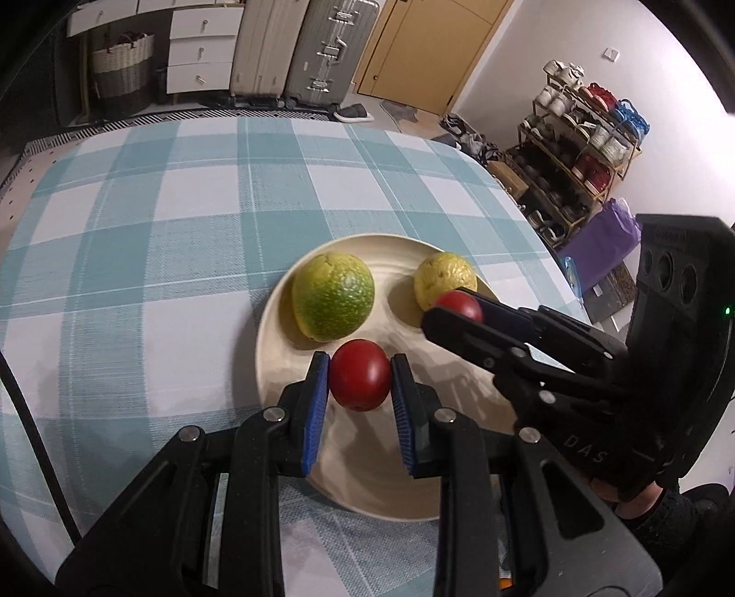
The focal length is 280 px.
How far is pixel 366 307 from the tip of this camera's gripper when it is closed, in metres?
0.049

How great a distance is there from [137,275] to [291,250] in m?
0.133

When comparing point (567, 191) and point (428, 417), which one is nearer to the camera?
point (428, 417)

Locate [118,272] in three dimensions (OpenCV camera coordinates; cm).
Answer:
(-19.1, -1.3, 16.2)

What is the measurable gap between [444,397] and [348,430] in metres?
0.080

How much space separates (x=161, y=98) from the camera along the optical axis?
3.341 ft

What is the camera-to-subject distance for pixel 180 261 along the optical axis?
0.189 m

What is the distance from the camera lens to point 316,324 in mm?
166

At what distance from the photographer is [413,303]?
236mm

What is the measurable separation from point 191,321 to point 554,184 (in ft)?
6.401

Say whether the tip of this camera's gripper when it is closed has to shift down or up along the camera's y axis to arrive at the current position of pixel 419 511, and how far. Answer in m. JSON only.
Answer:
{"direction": "down", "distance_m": 0.098}

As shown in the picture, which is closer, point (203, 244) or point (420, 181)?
point (203, 244)

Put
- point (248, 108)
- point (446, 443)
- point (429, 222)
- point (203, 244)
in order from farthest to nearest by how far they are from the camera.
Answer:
point (248, 108) > point (429, 222) > point (203, 244) > point (446, 443)

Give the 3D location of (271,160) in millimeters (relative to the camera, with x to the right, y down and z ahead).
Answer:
(-103, -149, 292)

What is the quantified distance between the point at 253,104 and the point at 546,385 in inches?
70.85

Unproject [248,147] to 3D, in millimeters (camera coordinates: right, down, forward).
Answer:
(-136, -171, 293)

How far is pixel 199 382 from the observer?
15.1 centimetres

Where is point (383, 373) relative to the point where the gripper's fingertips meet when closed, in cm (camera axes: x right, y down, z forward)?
(1.0, 0.0, -1.8)

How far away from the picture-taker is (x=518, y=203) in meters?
1.561

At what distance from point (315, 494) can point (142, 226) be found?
250 millimetres

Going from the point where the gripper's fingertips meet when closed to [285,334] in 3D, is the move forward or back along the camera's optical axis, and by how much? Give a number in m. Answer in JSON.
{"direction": "forward", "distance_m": 0.046}

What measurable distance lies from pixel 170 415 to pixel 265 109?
5.627ft

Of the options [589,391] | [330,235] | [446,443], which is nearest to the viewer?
[446,443]

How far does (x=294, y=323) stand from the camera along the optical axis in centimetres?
18.4

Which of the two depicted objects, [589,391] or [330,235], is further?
[330,235]

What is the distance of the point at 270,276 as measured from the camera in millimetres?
212

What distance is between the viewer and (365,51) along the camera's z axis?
5.000 feet
